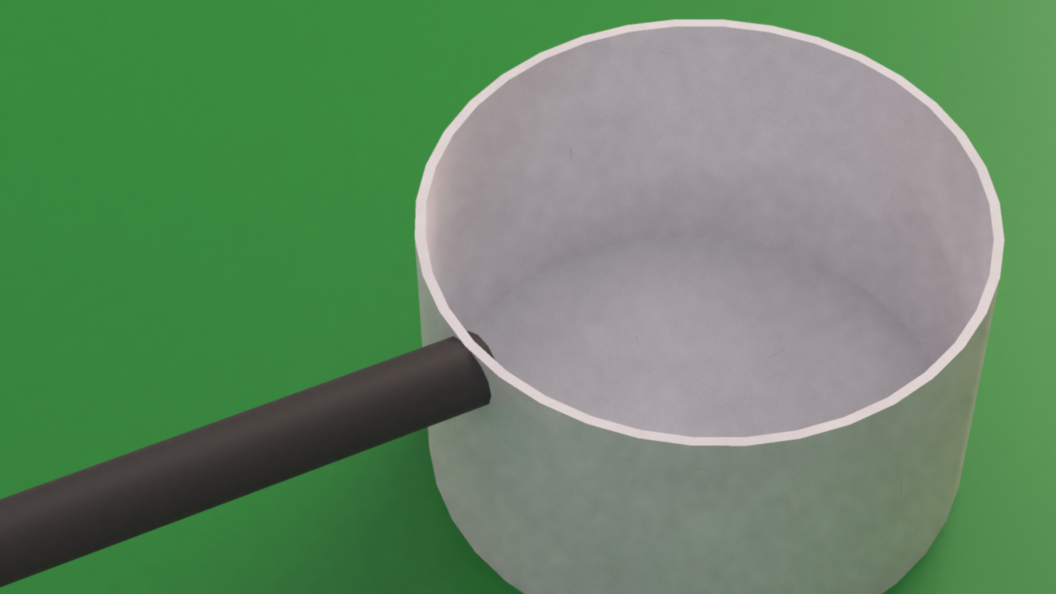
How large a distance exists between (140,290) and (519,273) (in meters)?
0.122

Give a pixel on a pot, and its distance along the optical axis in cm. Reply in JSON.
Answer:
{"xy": [654, 306], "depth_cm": 108.6}

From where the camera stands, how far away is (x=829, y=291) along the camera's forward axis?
1090 millimetres

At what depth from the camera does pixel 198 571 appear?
3.343ft

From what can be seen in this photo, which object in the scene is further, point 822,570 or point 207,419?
point 207,419

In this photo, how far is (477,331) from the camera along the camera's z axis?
1.078 meters

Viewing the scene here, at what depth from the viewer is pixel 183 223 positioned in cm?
111.5

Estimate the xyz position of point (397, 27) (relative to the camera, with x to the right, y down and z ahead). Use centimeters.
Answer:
(-4.5, -9.3, 117.8)

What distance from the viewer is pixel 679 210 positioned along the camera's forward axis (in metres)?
1.098

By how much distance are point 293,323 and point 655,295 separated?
11.6 centimetres

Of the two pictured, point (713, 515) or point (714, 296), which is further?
point (714, 296)

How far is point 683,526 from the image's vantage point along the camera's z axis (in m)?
0.957

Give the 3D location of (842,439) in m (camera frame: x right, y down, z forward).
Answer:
(0.086, 0.039, 0.938)

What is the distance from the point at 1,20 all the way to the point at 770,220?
0.927 ft

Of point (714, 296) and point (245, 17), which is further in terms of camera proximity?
point (245, 17)

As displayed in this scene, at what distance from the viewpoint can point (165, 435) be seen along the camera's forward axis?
105.4 centimetres

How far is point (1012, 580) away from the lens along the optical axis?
1017 mm

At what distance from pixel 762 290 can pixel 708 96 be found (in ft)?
0.228
